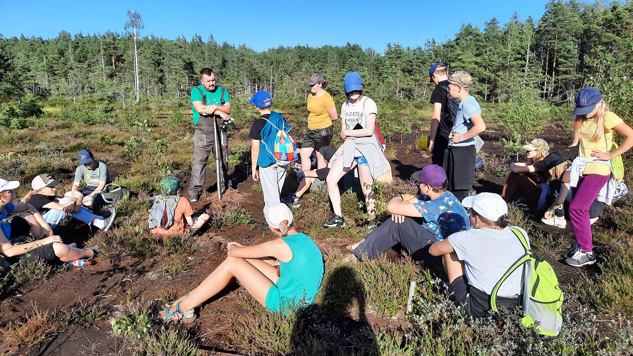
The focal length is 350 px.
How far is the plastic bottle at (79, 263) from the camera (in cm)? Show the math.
Edge pixels: (64, 262), (91, 264)
True size ~ 31.0 cm
Size in pixels = sqrt((91 - 64)**2 + (264 - 262)**2) = 27 px
Distance = focal length * true size / size in pixels = 350 * 31.0 / 27 = 401.9 cm
